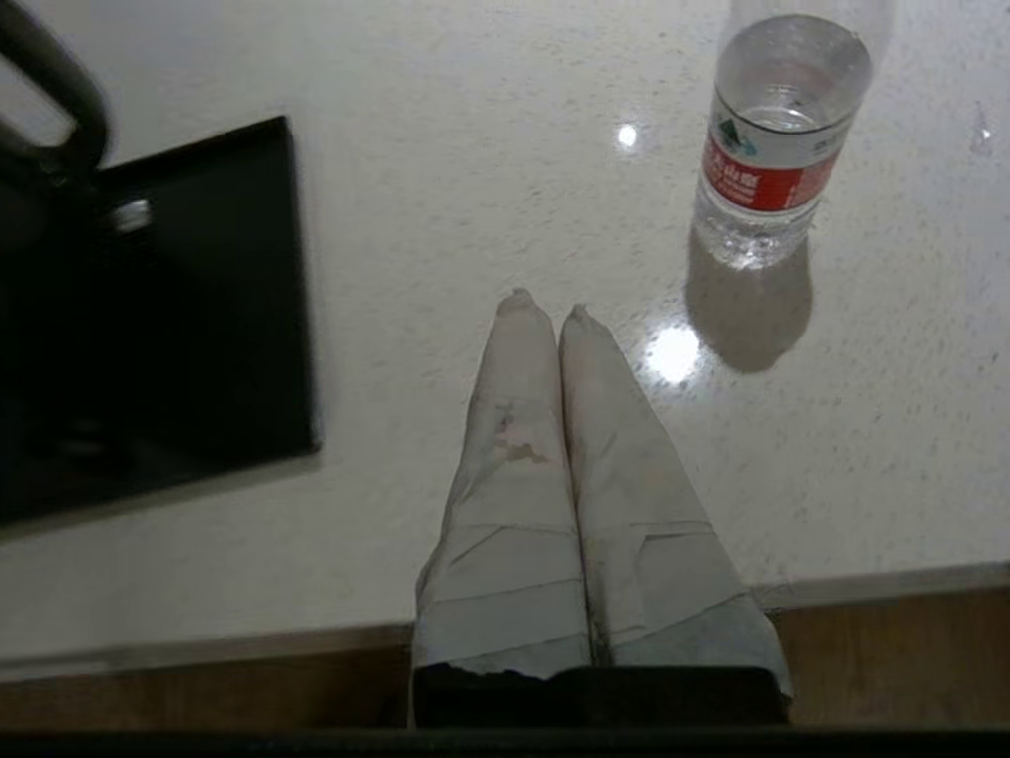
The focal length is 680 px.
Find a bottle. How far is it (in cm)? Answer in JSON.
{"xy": [805, 48], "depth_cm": 25.0}
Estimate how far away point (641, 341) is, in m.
0.381
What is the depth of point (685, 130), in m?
0.421
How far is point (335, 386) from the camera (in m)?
0.407
